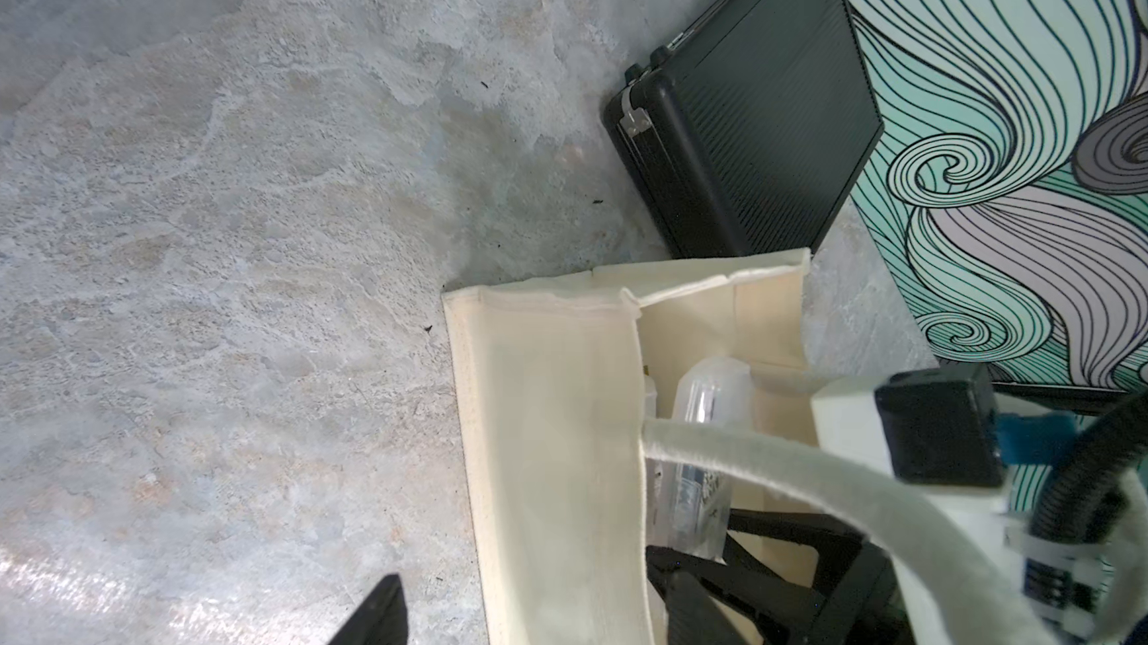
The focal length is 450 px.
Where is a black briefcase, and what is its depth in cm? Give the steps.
Position in the image: (745, 123)
Opposite edges: (705, 13), (823, 236)
Size in the image = √((823 − 705)² + (236 − 13)²) = 252 px
Actual size ≈ 20.7 cm
Distance = focal length × actual size / size in the image = 450 × 20.7 / 252 = 37.0 cm
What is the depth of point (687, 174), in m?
0.318
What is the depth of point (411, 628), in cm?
26.4
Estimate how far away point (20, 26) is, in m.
0.180
